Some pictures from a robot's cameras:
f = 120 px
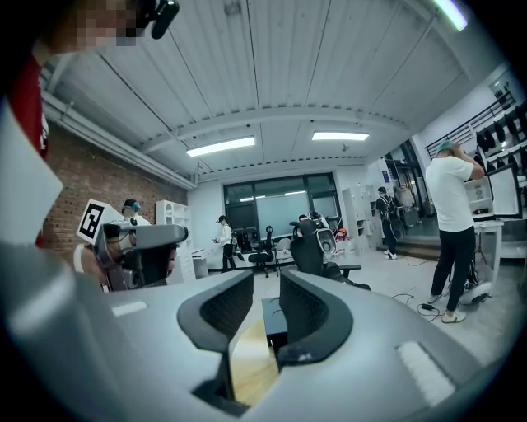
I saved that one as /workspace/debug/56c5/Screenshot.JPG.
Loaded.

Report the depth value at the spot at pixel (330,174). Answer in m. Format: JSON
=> {"value_m": 3.66}
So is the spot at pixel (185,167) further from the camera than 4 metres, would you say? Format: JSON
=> {"value": false}
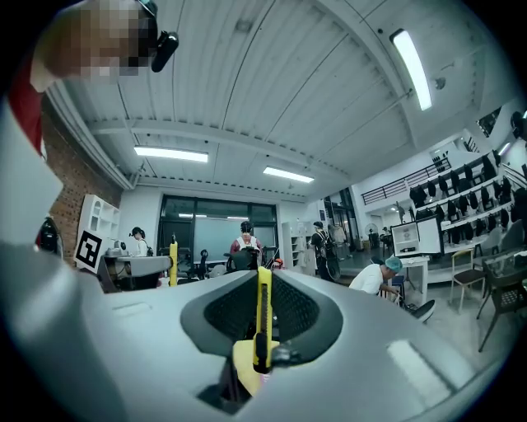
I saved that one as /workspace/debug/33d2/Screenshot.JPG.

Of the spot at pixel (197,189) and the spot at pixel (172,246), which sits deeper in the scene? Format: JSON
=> {"value": "spot at pixel (197,189)"}
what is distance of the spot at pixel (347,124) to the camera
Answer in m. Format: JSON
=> {"value_m": 1.52}
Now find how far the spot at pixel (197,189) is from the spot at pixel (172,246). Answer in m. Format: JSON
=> {"value_m": 3.32}
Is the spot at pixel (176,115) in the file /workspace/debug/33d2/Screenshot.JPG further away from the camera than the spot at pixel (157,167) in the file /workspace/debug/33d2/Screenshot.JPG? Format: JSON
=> {"value": false}
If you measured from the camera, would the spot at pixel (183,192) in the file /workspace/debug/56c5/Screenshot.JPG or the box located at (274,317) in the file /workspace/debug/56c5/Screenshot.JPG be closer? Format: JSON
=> {"value": "box located at (274,317) in the file /workspace/debug/56c5/Screenshot.JPG"}
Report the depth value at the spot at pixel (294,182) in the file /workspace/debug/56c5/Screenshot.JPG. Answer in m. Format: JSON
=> {"value_m": 3.75}
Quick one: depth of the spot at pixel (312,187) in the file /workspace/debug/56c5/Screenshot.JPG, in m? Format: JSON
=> {"value_m": 3.69}
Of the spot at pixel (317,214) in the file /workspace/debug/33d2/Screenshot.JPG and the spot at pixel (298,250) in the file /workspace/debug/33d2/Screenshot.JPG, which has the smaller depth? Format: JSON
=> {"value": "spot at pixel (298,250) in the file /workspace/debug/33d2/Screenshot.JPG"}
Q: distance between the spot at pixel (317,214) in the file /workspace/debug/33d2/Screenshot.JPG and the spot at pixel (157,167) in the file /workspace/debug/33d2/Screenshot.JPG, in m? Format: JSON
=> {"value_m": 5.18}
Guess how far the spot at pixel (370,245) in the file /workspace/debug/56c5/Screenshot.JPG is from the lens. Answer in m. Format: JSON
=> {"value_m": 2.58}
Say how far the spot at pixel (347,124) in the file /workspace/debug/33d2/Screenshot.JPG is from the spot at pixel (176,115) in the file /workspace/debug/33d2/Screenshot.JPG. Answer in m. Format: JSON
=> {"value_m": 2.50}
